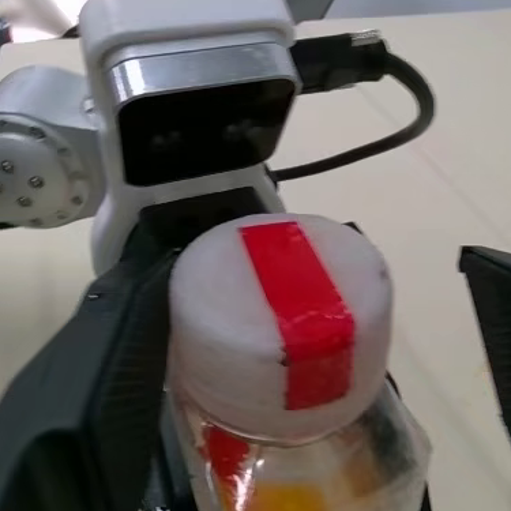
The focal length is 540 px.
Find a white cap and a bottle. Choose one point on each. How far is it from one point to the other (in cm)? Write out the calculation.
White cap: at (282, 296), depth ≈ 8.8 cm
Bottle: at (304, 448), depth ≈ 9.3 cm
Difference across the image ≈ 2.8 cm
Depth difference = 9.3 − 8.8 = 0.5 cm
Distance = √(difference across the image² + depth difference²) = √(2.8² + 0.5²) = 2.8 cm
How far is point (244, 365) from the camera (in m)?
0.08
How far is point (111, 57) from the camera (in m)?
0.12
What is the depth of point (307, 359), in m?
0.08
